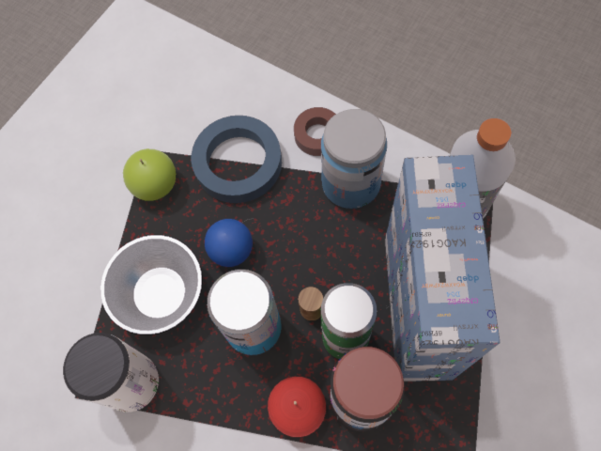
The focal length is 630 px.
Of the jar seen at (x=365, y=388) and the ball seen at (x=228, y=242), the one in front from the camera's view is the jar.
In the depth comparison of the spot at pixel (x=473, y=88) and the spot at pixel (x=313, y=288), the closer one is the spot at pixel (x=313, y=288).
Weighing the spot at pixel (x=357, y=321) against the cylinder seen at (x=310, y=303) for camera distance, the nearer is the spot at pixel (x=357, y=321).
